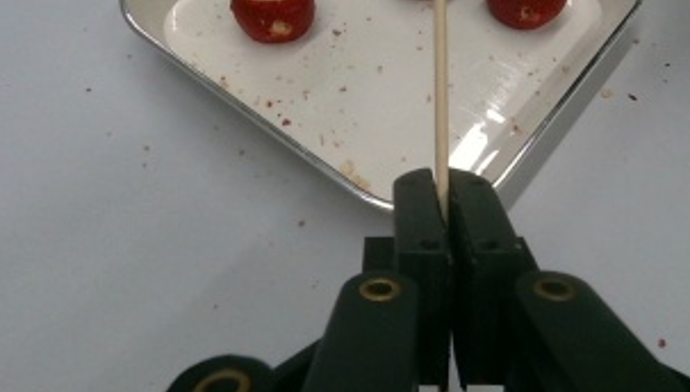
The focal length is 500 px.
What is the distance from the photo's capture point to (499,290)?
71 mm

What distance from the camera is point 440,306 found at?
74 millimetres

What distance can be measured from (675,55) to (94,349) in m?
0.22

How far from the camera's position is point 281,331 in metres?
0.14

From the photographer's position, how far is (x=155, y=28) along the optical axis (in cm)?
18.2

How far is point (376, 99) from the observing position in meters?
0.17

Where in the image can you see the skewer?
[440, 55]

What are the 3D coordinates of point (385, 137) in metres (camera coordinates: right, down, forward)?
(0.014, -0.019, 0.161)

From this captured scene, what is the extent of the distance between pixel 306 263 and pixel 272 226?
0.02 m

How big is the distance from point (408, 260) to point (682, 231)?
0.392 ft

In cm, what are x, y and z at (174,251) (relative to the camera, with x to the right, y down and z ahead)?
(-4.9, 1.6, 14.8)

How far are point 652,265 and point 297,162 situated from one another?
11.3 cm

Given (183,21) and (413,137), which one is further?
(183,21)

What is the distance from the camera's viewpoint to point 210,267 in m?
0.14

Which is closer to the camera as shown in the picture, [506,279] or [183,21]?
[506,279]

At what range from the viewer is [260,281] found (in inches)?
5.62

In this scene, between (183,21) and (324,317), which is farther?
(183,21)

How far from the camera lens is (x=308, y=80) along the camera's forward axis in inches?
6.81
